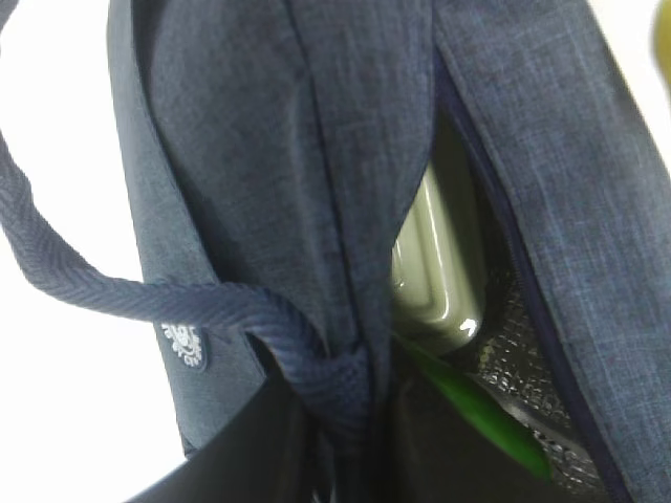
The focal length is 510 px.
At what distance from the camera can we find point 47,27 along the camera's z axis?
27.9 cm

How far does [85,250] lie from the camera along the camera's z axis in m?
0.286

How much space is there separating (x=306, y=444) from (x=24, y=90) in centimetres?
27.8

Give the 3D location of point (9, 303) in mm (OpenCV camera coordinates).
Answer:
(-176, 37, 281)

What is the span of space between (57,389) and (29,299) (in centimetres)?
5.2

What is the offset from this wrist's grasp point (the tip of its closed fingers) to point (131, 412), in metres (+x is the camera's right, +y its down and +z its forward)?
(-0.118, 0.065, 0.173)

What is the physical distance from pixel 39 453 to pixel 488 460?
298mm

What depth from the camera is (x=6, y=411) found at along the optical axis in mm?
283

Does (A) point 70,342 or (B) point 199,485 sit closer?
(B) point 199,485

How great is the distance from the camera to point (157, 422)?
0.967 feet

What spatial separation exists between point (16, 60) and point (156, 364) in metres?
0.181

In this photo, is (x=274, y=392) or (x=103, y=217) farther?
(x=103, y=217)

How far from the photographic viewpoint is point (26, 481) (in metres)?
0.286

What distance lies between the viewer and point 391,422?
0.273 feet

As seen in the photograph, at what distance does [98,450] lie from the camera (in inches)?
11.44

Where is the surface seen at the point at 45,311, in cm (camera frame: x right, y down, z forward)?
(-15.8, 4.2, 28.4)

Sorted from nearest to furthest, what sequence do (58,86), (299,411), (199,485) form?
(199,485)
(299,411)
(58,86)

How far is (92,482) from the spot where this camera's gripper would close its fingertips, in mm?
243

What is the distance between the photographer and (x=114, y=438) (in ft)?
0.957

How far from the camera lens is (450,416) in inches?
3.24

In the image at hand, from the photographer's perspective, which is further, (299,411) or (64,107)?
(64,107)

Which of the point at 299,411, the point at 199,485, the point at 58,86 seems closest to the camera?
the point at 199,485

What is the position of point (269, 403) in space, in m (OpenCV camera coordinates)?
(-0.011, 0.028, 0.086)

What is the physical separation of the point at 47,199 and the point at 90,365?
0.094 m

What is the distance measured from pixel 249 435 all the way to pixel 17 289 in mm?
259

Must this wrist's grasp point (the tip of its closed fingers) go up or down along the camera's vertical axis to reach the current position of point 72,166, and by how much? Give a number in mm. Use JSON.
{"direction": "up", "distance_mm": 73}

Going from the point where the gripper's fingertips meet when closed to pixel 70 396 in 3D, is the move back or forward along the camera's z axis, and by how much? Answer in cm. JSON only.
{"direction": "forward", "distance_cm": 16.8}
